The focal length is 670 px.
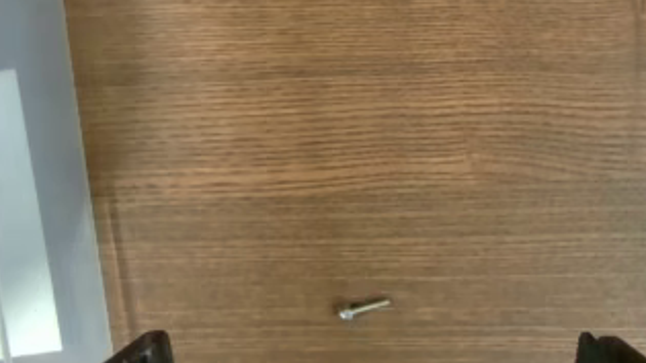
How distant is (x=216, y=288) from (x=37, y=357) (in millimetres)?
82

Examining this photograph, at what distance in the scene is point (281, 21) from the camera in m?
0.29

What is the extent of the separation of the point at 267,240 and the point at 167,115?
70 millimetres

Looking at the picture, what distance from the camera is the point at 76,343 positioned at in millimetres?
309

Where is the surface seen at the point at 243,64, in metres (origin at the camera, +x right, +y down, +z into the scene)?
(-0.034, -0.051, 0.292)

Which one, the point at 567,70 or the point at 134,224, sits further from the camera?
the point at 134,224

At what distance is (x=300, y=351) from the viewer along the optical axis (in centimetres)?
30.6

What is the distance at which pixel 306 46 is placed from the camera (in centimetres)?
29.0

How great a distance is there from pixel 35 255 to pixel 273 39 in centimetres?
13.8

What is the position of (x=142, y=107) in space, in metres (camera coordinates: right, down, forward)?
(-0.078, -0.033, 0.298)

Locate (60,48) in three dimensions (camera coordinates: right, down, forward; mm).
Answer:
(-112, -58, 294)

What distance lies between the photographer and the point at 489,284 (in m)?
0.30

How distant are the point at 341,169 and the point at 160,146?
0.260 ft

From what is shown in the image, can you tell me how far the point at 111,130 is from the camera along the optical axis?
0.983 feet

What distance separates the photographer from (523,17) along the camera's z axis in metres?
0.28

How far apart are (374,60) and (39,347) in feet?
0.63

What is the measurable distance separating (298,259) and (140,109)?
0.10 meters

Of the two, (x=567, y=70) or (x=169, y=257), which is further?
(x=169, y=257)

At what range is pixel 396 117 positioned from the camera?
0.29 meters

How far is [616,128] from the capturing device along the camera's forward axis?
28.5cm
